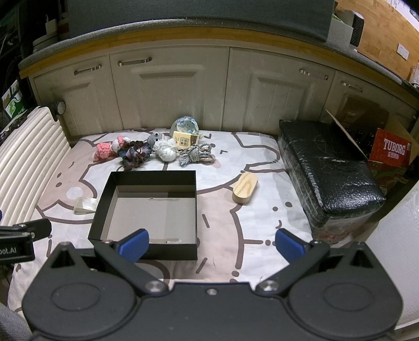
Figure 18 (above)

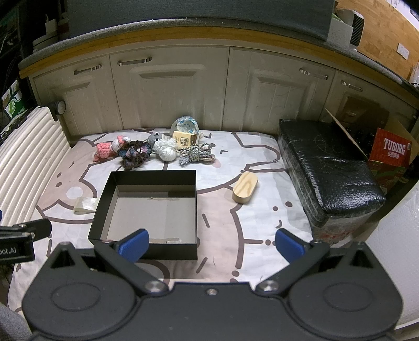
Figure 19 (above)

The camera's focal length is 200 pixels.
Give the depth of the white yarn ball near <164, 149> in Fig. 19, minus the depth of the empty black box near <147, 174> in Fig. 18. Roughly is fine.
10 centimetres.

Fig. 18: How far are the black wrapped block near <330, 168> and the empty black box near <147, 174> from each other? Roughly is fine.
Around 45 centimetres.

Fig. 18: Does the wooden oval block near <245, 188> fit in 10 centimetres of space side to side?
Yes.

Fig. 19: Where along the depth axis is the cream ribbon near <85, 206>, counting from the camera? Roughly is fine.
Around 39 centimetres.

